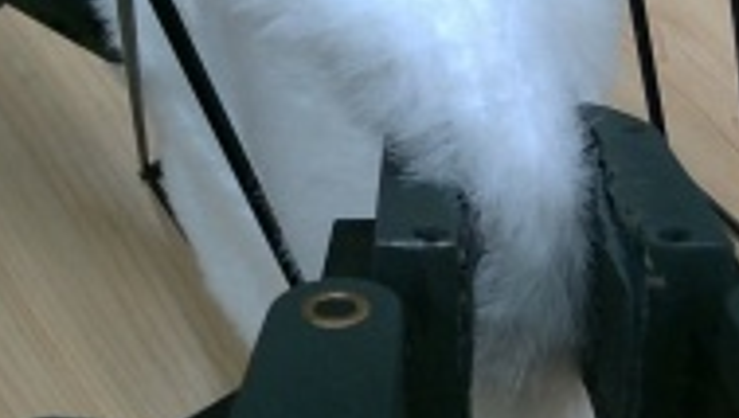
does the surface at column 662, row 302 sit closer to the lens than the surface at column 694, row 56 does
yes
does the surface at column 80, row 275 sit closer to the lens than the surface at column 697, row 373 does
no
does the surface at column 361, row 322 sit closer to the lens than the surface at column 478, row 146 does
yes
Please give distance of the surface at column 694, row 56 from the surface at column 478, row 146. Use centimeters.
roughly 28.5 cm
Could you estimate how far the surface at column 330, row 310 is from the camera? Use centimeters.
Somewhere near 7.2 cm.
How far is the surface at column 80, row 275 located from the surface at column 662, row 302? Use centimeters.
Looks like 26.0 cm.
